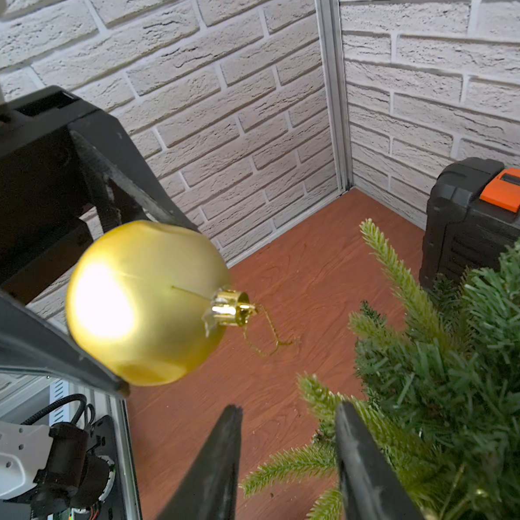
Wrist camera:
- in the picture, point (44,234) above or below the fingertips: Above
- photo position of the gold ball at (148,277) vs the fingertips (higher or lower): Higher
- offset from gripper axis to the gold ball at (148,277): Left: 0.043 m, up: 0.042 m
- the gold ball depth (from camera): 0.088 m
